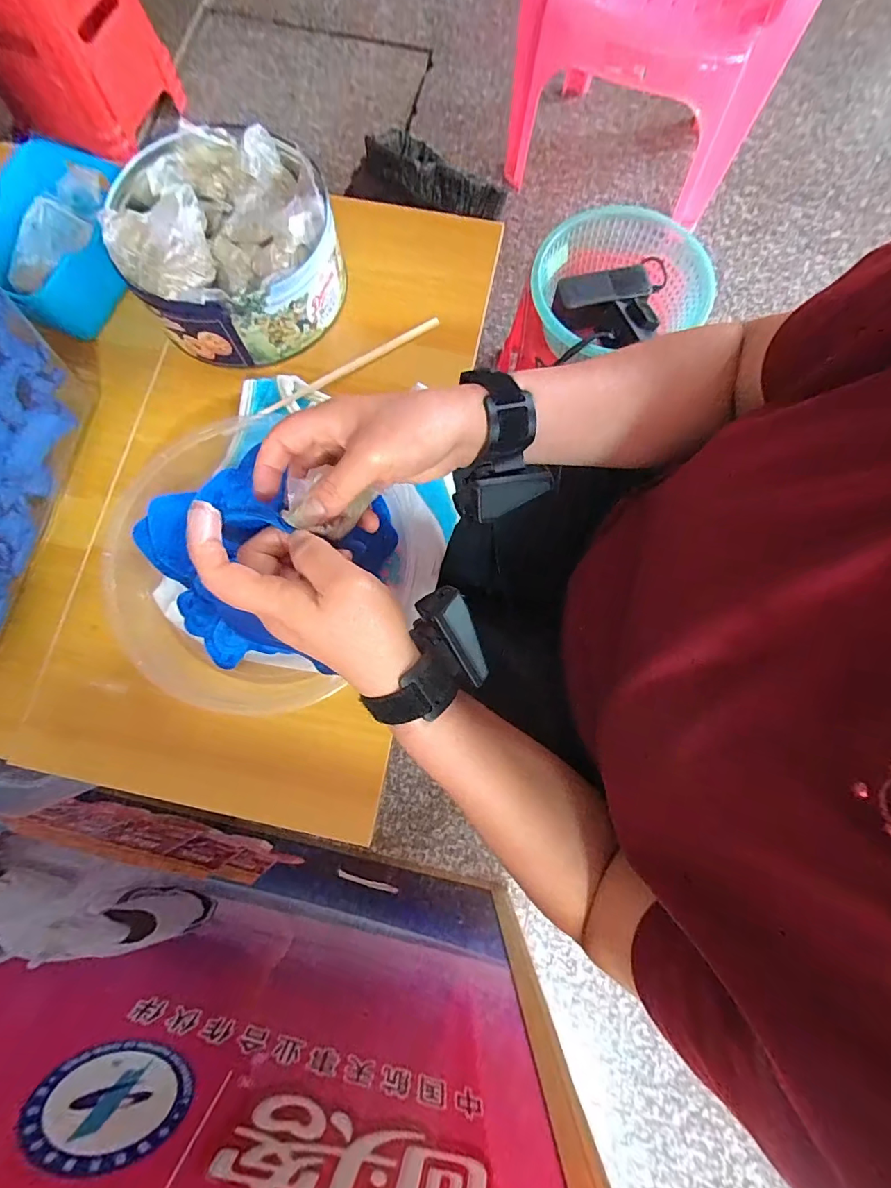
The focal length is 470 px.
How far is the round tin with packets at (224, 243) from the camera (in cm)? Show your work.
Opposite edges: (224, 125), (224, 366)
Actual size ≈ 22.2 cm
Size in pixels = 366 - 125 = 241 px
Distance = focal length * actual size / size in pixels = 470 * 22.2 / 241 = 43.3 cm
